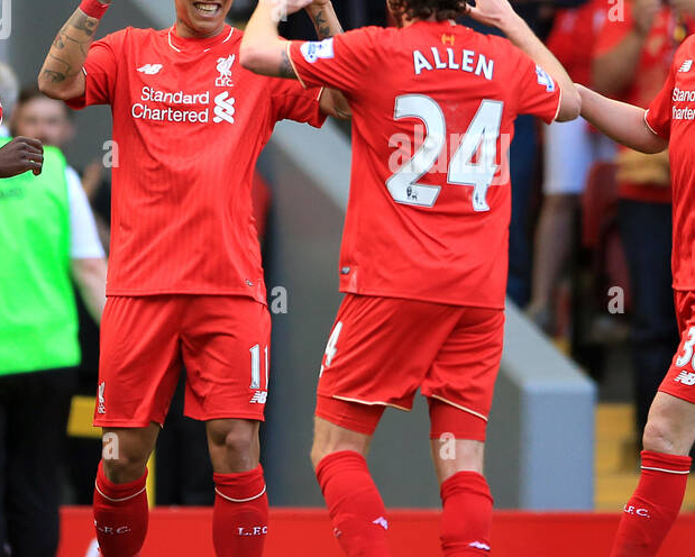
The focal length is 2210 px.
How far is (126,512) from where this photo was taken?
766cm

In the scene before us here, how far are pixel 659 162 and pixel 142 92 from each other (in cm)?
418

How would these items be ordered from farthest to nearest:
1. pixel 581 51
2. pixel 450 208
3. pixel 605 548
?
pixel 581 51 > pixel 605 548 > pixel 450 208

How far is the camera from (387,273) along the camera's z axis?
7.26 metres

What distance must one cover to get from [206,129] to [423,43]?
86cm

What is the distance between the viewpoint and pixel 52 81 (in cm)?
767

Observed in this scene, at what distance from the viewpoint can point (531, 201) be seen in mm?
12232

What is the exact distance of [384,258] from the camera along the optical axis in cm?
728

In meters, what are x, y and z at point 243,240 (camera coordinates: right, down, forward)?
(-0.36, -0.13, 7.61)

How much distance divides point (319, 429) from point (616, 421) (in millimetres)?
5405

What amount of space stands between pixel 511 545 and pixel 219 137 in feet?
11.0

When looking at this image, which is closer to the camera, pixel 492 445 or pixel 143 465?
pixel 143 465

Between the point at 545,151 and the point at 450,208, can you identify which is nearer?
the point at 450,208

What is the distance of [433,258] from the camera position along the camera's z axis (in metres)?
7.27

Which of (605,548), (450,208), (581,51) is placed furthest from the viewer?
(581,51)

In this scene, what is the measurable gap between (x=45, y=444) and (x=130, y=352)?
1795 millimetres

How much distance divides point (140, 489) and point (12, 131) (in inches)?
117

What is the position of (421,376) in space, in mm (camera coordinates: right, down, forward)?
(247, 327, 7362)

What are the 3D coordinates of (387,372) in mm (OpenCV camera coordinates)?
(134, 309, 7304)

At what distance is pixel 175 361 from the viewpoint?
764 centimetres

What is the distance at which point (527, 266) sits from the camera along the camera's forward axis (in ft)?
39.9

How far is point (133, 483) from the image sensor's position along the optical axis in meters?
7.62

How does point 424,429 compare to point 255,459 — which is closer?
point 255,459
